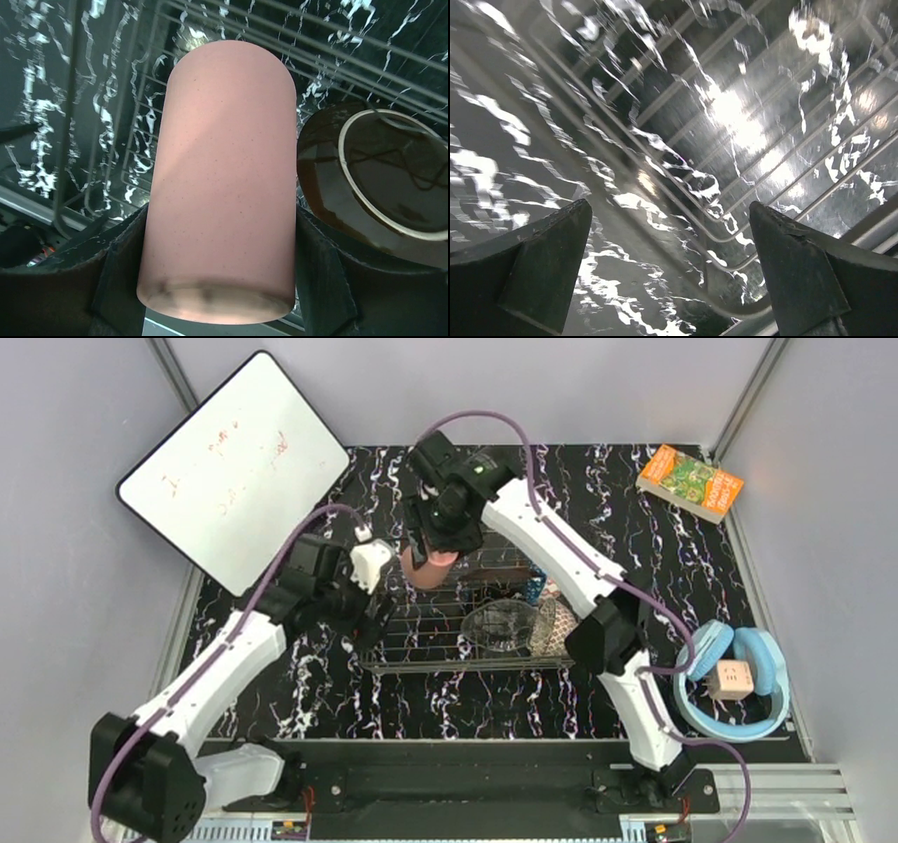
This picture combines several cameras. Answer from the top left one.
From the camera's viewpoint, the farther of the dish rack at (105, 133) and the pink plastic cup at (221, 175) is the dish rack.
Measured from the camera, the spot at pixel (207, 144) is eleven centimetres away.
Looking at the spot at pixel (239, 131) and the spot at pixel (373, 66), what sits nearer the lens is the spot at pixel (239, 131).
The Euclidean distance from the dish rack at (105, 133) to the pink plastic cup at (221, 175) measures twenty-nine centimetres.
